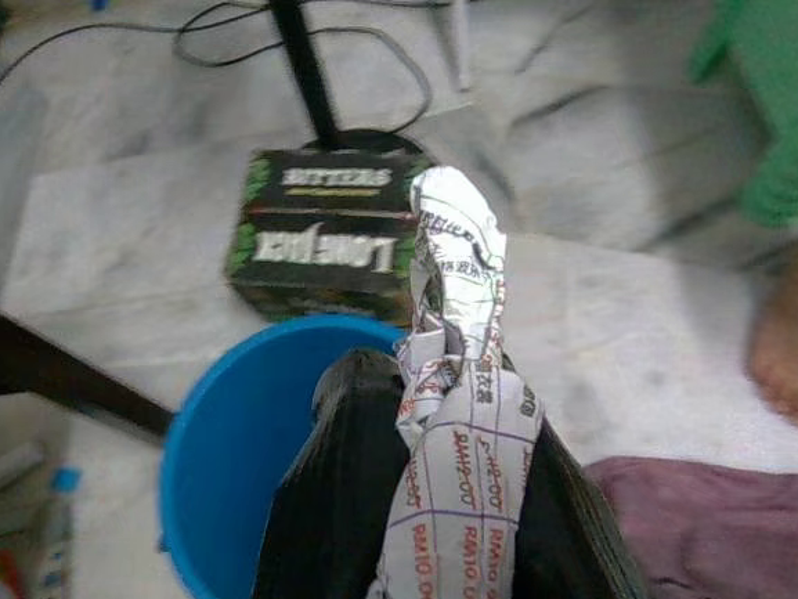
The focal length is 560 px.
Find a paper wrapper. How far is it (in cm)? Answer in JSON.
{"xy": [470, 418], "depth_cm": 6.2}
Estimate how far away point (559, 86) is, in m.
0.870
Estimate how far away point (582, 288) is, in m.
0.729
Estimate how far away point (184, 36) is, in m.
1.033
